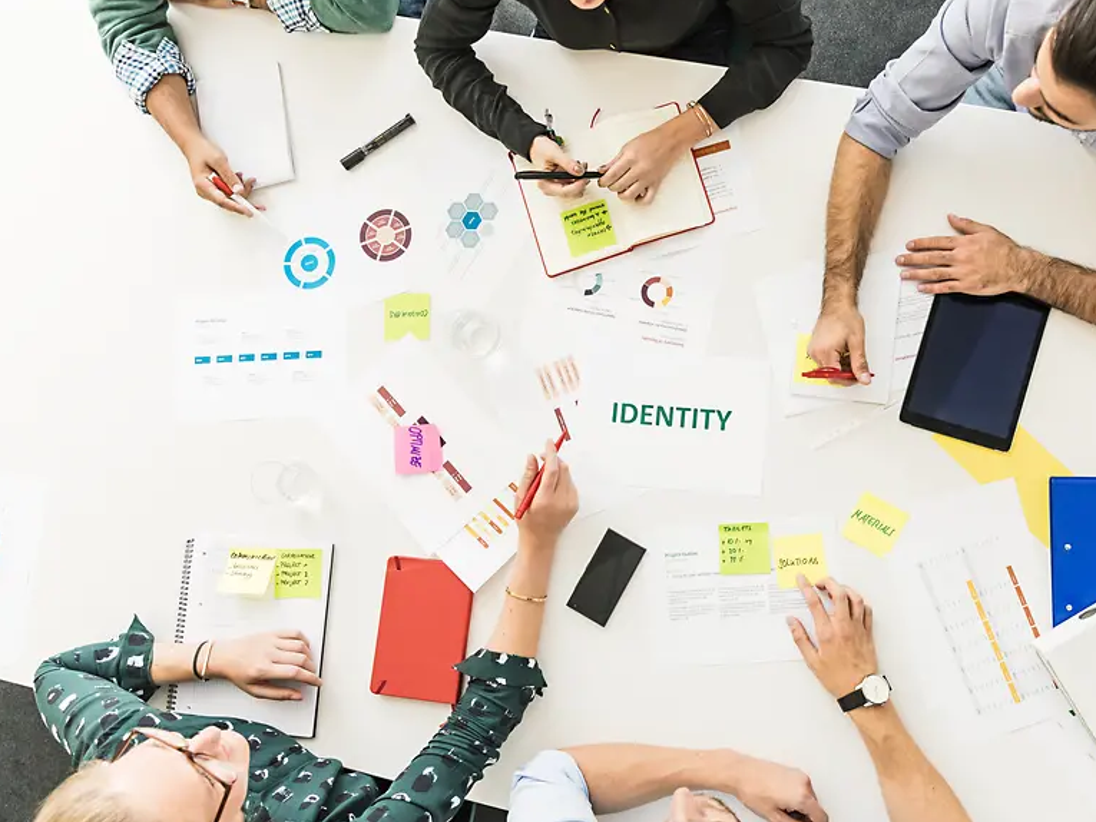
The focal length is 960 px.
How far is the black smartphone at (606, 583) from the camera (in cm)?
139.2
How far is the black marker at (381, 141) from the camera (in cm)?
150.0
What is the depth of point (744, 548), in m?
1.385
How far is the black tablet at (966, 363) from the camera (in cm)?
139.2
